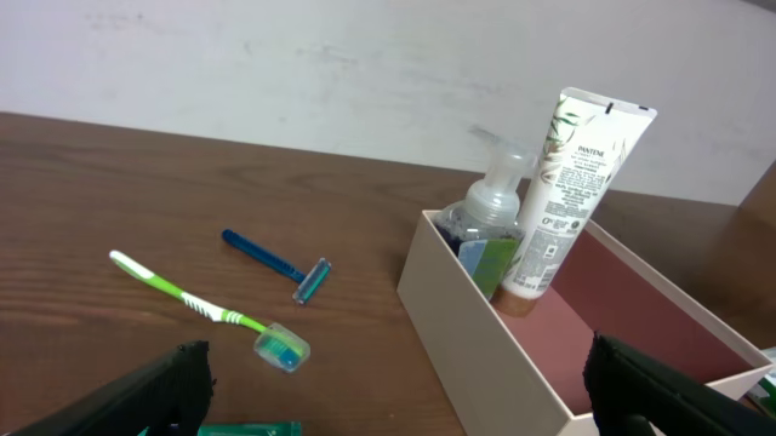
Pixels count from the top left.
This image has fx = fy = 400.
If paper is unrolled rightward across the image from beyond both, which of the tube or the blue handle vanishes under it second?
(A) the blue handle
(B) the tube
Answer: B
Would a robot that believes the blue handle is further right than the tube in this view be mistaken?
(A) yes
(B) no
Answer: A
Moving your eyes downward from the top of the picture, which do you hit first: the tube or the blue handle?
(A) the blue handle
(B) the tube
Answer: B
